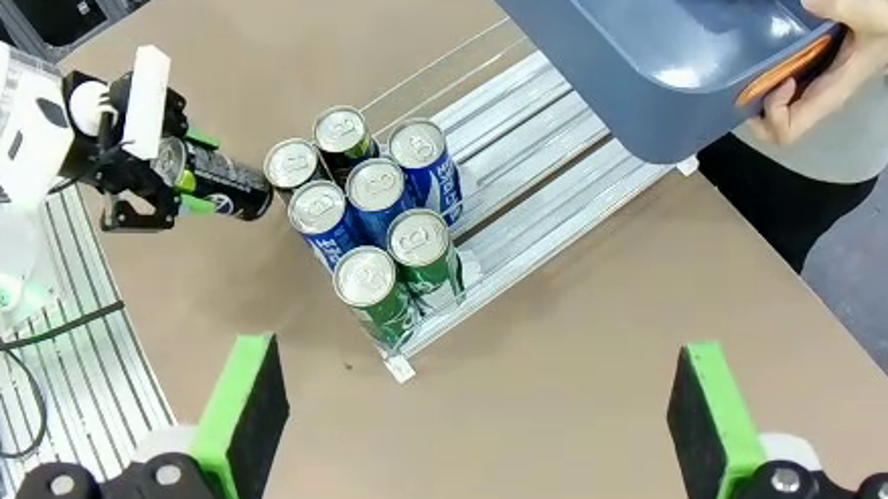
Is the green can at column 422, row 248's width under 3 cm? no
